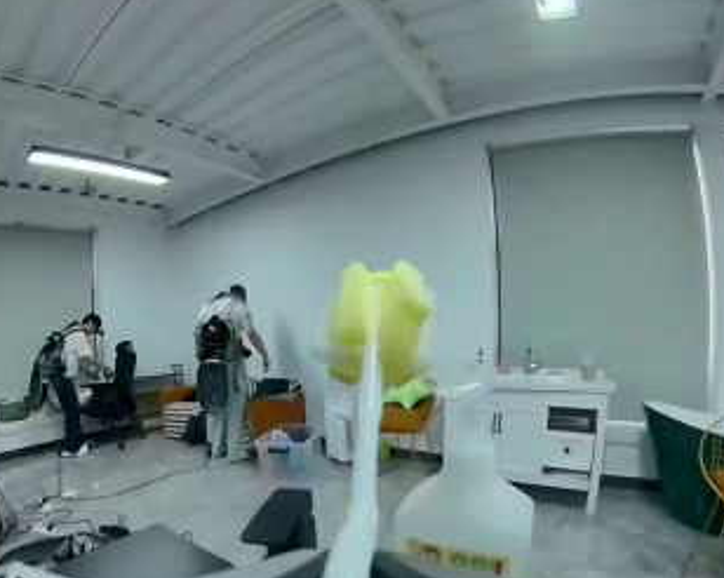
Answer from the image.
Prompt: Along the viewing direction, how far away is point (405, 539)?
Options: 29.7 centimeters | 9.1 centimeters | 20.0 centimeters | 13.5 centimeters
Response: 20.0 centimeters

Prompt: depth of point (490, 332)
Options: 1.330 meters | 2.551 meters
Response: 2.551 meters

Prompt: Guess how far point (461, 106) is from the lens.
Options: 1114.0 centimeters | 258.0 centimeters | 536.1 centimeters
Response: 258.0 centimeters

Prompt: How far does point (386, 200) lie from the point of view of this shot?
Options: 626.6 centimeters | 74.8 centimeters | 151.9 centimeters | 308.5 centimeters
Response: 308.5 centimeters

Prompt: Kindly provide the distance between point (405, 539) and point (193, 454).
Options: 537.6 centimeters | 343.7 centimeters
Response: 343.7 centimeters

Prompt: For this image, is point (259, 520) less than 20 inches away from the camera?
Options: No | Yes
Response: Yes

